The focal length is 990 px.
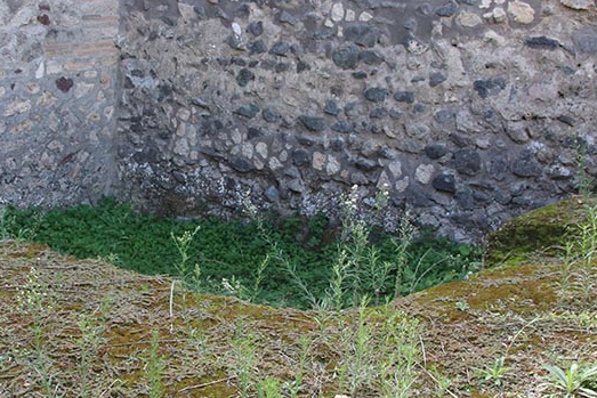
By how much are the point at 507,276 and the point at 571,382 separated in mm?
1019

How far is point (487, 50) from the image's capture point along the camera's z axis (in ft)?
18.3

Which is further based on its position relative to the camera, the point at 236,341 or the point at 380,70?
the point at 380,70

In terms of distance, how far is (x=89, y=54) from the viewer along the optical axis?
6.99 meters

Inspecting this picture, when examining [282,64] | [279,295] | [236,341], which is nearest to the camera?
[236,341]

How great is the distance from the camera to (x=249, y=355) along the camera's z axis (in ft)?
10.7

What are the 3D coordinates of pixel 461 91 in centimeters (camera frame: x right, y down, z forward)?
(93, -61, 568)

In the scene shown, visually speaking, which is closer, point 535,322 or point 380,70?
point 535,322

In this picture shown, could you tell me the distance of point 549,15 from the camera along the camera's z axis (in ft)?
17.7

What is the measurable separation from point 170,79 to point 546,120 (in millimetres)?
2705

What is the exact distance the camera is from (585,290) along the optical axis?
3785 millimetres

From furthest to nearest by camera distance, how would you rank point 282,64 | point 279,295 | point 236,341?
point 282,64 > point 279,295 > point 236,341

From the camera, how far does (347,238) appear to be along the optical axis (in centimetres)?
594

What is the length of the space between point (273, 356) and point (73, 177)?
13.3 feet

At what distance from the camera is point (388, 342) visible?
340 centimetres

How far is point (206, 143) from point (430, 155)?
68.0 inches

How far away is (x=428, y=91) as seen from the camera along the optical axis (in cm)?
578

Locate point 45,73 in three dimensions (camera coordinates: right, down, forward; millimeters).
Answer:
(-1749, -865, 6734)

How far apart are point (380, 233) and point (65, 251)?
1.99 meters

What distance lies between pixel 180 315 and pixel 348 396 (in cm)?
90

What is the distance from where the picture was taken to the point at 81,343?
3454 millimetres

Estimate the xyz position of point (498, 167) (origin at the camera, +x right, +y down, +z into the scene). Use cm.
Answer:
(112, -18, 566)

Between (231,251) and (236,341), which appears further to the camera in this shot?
(231,251)
